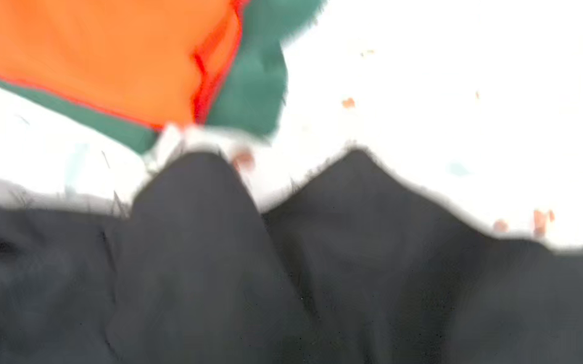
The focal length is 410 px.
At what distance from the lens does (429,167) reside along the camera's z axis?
0.804 ft

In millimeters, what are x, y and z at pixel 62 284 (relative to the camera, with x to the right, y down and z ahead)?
(-101, 43, 181)

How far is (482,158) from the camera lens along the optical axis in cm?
24.7

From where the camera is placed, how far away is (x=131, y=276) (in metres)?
0.174

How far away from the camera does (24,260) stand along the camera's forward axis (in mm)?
184

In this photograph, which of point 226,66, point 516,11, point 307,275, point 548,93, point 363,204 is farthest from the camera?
point 516,11

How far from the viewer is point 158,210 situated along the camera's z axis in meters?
0.176

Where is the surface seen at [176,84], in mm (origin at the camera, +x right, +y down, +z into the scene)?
(-56, -43, 214)

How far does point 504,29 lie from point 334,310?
0.223m

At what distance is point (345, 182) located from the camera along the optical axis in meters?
0.234

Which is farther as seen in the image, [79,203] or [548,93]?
[548,93]

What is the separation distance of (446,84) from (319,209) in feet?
0.398

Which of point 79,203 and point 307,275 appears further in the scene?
point 79,203

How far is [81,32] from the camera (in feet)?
0.752

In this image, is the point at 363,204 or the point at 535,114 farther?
the point at 535,114

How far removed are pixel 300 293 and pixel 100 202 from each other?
130mm

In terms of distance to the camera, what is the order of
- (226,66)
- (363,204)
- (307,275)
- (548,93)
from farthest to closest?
(548,93), (226,66), (363,204), (307,275)

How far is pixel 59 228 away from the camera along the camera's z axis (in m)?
0.199

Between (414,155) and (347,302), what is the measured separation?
0.102 m

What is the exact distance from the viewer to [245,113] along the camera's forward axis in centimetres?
25.2

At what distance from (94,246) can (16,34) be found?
114 millimetres

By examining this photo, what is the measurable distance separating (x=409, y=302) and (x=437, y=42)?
0.576 feet

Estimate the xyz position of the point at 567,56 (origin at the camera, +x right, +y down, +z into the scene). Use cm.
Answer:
(18.1, -7.5, 28.2)
